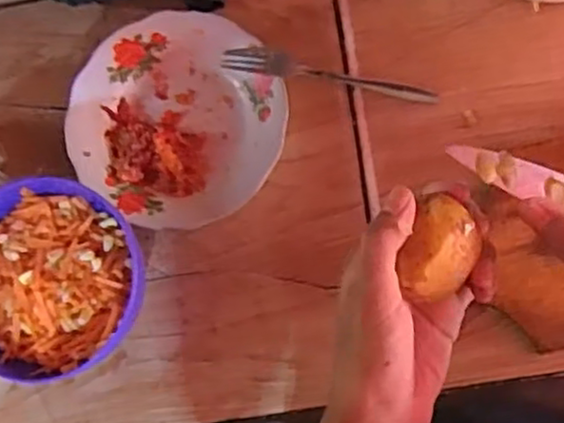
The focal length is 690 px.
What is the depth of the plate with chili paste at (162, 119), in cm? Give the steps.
Edge pixels: (64, 119), (288, 119)
True size ≈ 18.8 cm
Size in pixels = 288 - 64 = 224 px
Distance from the camera = focal length × true size / size in pixels = 690 × 18.8 / 224 = 57.9 cm
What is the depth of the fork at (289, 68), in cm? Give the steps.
Edge pixels: (221, 55), (436, 94)
True size ≈ 18.2 cm
Size in pixels = √((436 - 221)² + (94 - 55)²) = 219 px
Distance from the camera = focal length × true size / size in pixels = 690 × 18.2 / 219 = 57.3 cm
